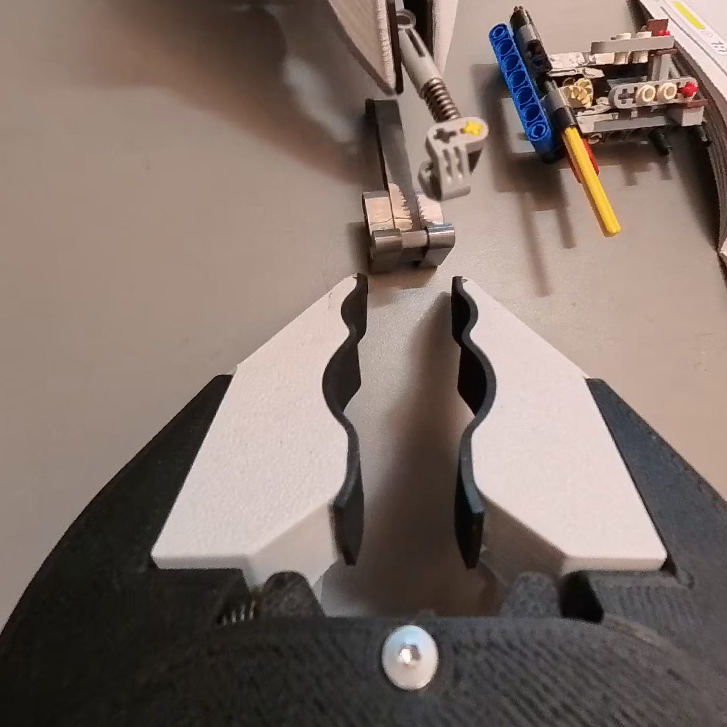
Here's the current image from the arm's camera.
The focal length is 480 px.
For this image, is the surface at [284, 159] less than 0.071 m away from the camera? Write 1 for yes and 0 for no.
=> 0
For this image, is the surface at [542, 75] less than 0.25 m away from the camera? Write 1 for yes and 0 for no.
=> 1
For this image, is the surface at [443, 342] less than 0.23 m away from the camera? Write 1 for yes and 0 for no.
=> 1
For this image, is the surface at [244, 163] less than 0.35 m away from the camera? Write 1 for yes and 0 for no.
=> 1
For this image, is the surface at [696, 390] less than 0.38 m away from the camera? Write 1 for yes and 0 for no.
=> 1
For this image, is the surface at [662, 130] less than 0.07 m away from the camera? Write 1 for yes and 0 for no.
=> 0
